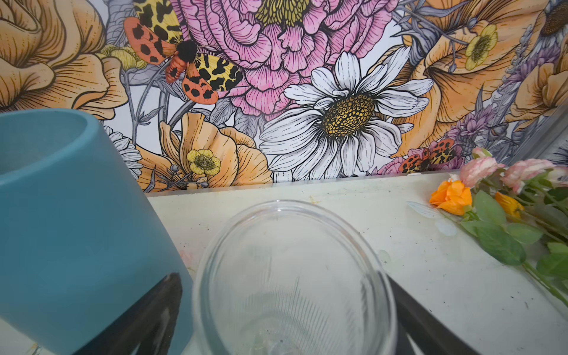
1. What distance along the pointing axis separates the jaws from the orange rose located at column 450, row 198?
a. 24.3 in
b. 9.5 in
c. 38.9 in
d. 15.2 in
b
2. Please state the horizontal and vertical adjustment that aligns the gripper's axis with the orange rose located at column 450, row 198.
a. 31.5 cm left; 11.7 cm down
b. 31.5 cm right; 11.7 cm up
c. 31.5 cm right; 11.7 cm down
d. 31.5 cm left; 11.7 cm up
c
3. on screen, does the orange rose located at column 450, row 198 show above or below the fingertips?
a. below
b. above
b
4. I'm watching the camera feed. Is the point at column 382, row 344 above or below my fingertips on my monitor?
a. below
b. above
a
